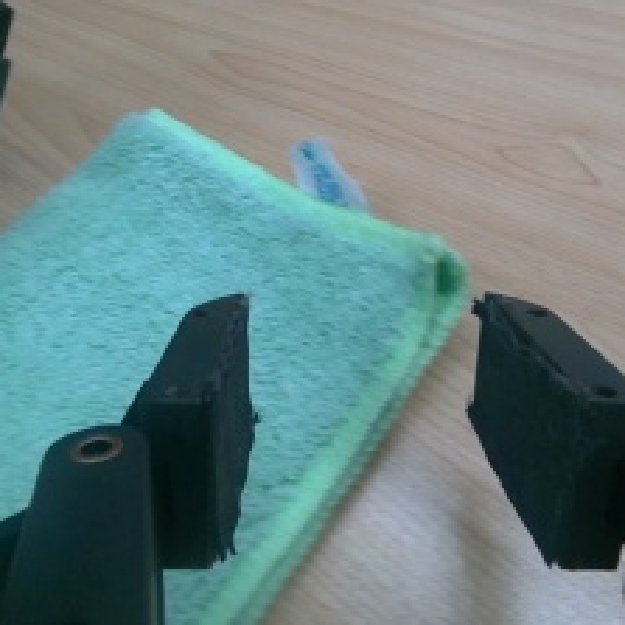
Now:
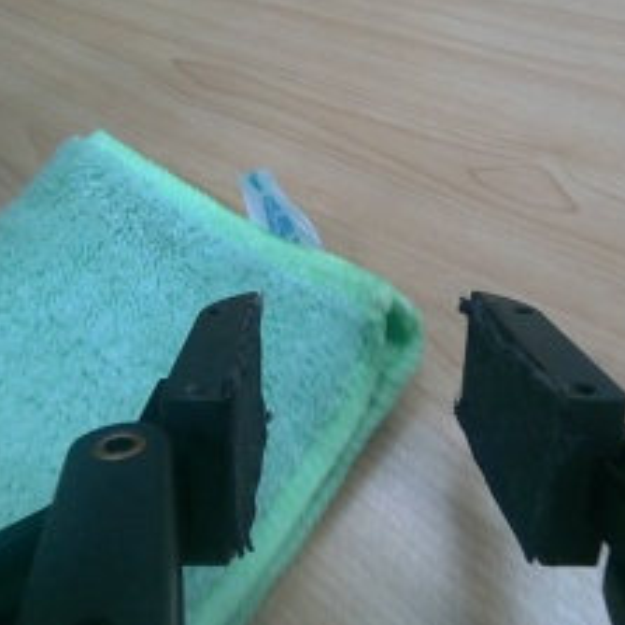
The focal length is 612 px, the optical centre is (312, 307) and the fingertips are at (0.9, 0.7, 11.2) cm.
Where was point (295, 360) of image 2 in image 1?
[349, 308]
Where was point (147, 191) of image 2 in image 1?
[203, 162]
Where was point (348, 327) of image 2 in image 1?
[399, 277]
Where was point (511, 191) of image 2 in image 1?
[537, 167]
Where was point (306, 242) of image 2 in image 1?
[355, 206]
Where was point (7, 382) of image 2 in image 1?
[77, 332]
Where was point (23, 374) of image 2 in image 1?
[92, 324]
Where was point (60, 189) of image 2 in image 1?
[119, 160]
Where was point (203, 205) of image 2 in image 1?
[256, 175]
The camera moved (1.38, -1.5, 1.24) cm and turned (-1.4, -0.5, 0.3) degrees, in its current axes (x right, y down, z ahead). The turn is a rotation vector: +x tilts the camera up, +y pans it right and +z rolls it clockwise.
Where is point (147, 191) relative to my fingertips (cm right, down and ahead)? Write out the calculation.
Match in image 1: (203, 162)
Lens distortion: small
With the camera's turn undone = (203, 162) rotated by (1.4, 0.5, -0.3) degrees = (207, 147)
Shift in x = 207 - 147 = 60 px
Pixels from centre = 207 - 312 = -105 px
Depth = (focal length * move right - pixels from centre * move ahead) / shift = (612 * 1.38 - (-105) * 1.24) / 60 = (844.56 - (-130.2)) / 60 = 974.76 / 60 = 16.2 cm
Right of the camera = (x - centre x) * depth / focal length = (147 - 312) * 16.2 / 612 = -4.4 cm
Down from the camera = (y - centre y) * depth / focal length = (191 - 307) * 16.2 / 612 = -3.1 cm
From the fingertips = (right, down, depth) - fingertips = (-4.4, -3.1, 16.2) - (0.9, 0.7, 11.2) = (-5.3, -3.8, 5.0) cm
Between the fingers? no
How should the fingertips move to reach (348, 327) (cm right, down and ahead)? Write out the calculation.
Match in image 1: (399, 277)
Lens distortion: small
With the camera's turn undone = (399, 277) rotated by (1.4, 0.5, -0.3) degrees = (404, 261)
Shift in y = 261 - 327 = -66 px
Pixels from centre = 261 - 307 = -46 px
Depth = (focal length * move down - pixels from centre * move ahead) / shift = (612 * (-1.5) - (-46) * 1.24) / (-66) = (-918 - (-57.04)) / (-66) = -860.96 / (-66) = 13.0 cm
Right of the camera = (x - centre x) * depth / focal length = (348 - 312) * 13.0 / 612 = 0.8 cm
Down from the camera = (y - centre y) * depth / focal length = (327 - 307) * 13.0 / 612 = 0.4 cm
From the fingertips = (right, down, depth) - fingertips = (0.8, 0.4, 13.0) - (0.9, 0.7, 11.2) = (-0.1, -0.3, 1.8) cm
Between the fingers? no
